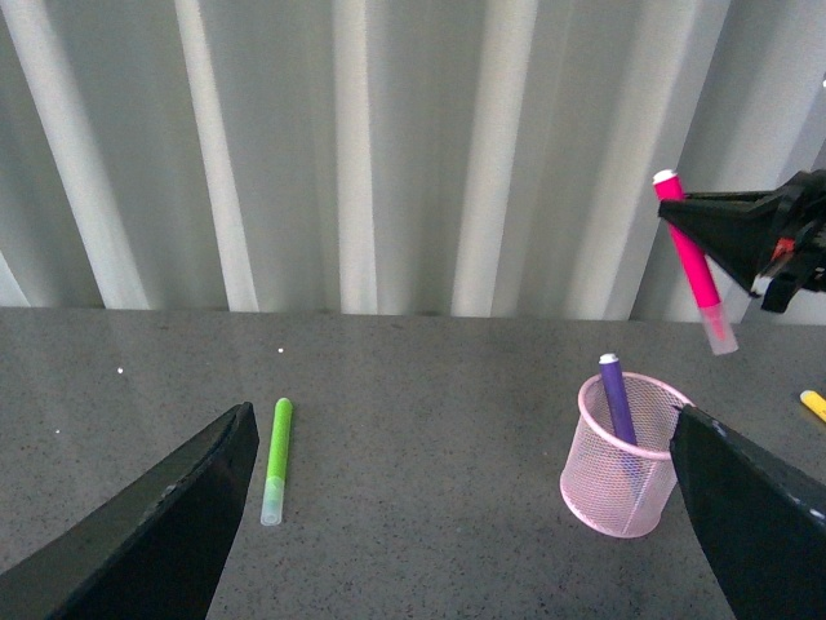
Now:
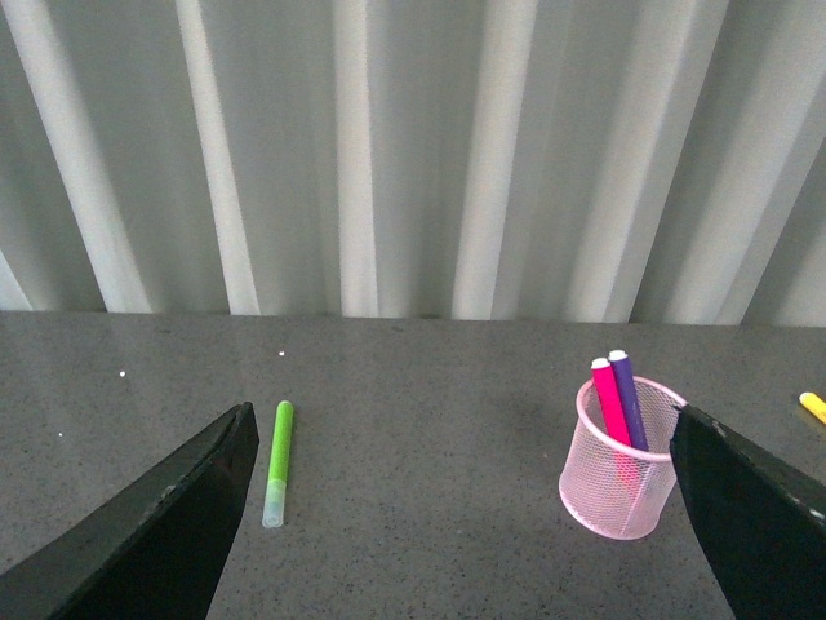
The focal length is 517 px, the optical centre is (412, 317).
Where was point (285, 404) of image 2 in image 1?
[284, 402]
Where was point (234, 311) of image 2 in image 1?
[232, 308]
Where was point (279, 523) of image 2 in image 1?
[277, 521]
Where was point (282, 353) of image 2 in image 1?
[280, 350]
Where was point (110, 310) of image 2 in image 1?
[108, 307]
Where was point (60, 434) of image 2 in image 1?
[57, 431]
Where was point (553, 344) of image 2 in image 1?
[553, 342]
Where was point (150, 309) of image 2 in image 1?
[148, 305]
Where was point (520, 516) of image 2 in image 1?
[520, 514]
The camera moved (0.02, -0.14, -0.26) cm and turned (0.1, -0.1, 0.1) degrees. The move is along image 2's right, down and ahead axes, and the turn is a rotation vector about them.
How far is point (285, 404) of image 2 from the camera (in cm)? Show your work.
Match in image 1: (284, 402)
Lens distortion: small
Corrected for the turn = (284, 402) rotated by (-0.1, 0.1, -0.1) degrees = (285, 403)
Disparity in y = 403 - 404 = -1 px, too small to triangulate
Estimated depth ~ 49.6 cm
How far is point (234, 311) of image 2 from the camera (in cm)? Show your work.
Match in image 1: (232, 308)
Lens distortion: small
Corrected for the turn = (232, 308) rotated by (-0.1, 0.1, -0.1) degrees = (233, 309)
Disparity in y = 309 - 311 = -2 px, too small to triangulate
Estimated depth ~ 67.1 cm
